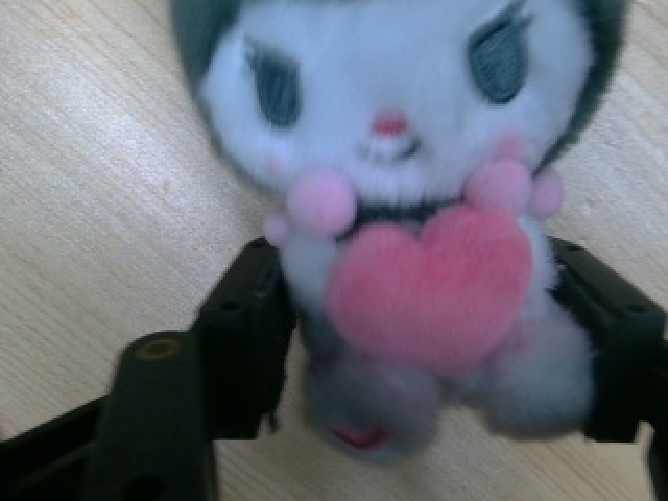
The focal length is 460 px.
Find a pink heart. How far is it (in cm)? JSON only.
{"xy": [424, 295], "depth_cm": 6.8}
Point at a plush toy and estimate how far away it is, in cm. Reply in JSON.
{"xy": [397, 109], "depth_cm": 6.9}
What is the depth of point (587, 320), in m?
0.07
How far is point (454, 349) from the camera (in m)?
0.07
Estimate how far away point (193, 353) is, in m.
0.07
